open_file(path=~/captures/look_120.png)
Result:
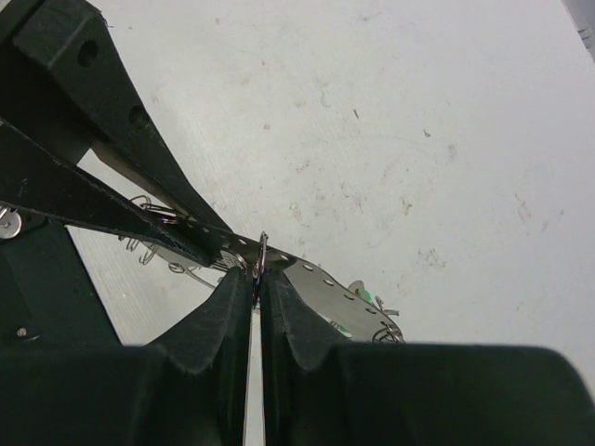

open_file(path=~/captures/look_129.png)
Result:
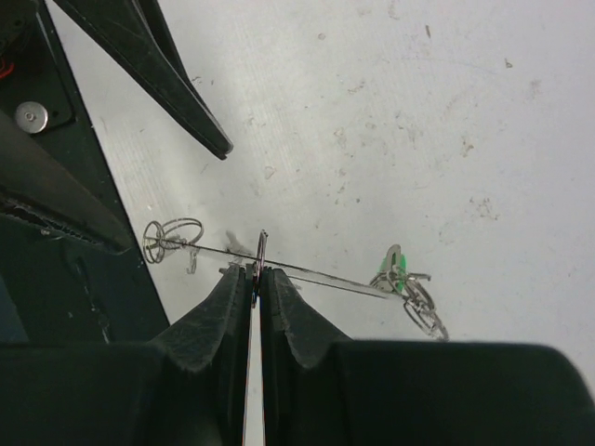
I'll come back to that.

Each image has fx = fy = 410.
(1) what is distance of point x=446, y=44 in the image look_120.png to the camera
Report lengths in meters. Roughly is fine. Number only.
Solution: 0.53
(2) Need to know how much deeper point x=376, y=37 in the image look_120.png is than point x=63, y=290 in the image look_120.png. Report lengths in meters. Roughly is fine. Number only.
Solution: 0.12
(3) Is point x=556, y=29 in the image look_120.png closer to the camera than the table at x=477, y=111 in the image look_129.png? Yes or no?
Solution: No.
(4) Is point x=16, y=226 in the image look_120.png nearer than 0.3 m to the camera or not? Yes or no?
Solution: No.
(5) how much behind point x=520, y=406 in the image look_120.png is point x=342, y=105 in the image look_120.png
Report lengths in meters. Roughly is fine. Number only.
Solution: 0.45
